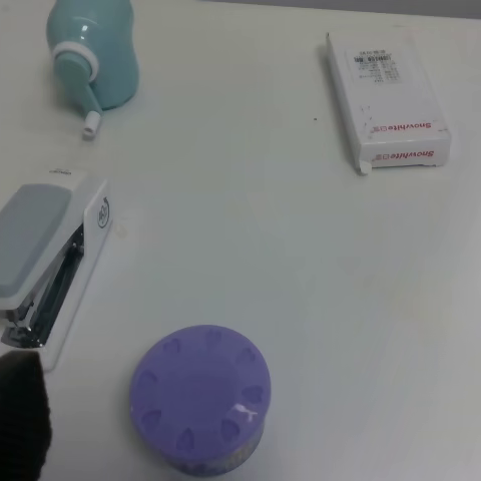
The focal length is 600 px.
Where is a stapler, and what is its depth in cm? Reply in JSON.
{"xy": [34, 261], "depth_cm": 35.6}
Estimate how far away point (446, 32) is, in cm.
61.3
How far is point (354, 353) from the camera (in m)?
0.398
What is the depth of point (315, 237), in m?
0.456
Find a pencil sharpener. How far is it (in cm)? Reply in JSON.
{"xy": [95, 51], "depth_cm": 47.8}
